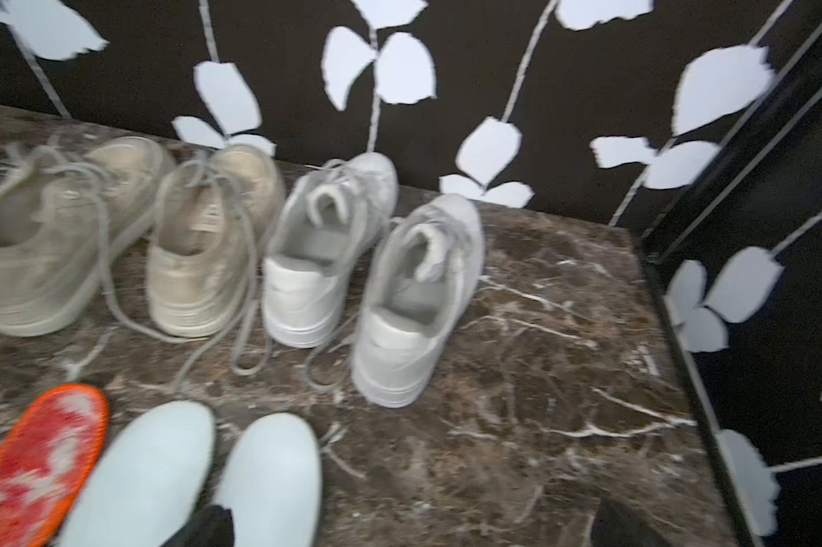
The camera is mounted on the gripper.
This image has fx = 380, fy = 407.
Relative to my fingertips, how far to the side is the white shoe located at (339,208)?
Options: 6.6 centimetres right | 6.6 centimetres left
6.6 centimetres left
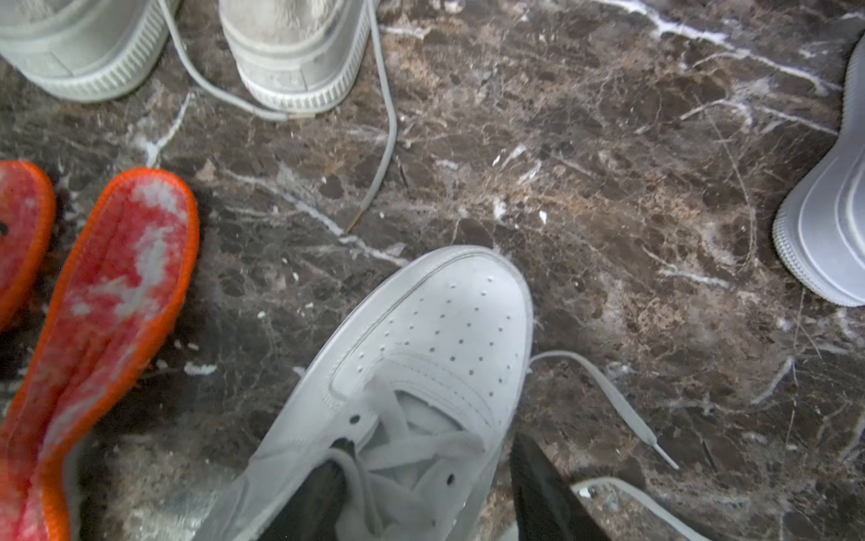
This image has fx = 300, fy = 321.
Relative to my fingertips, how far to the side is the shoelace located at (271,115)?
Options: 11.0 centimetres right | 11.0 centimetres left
11.0 centimetres left
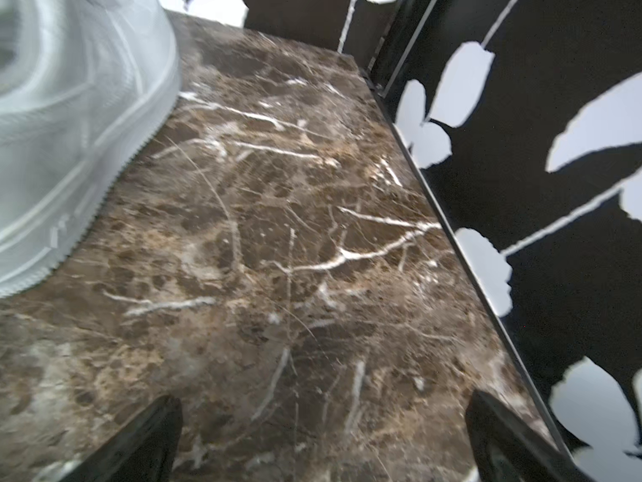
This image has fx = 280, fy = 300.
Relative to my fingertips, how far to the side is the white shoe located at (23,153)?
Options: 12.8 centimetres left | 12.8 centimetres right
12.8 centimetres left
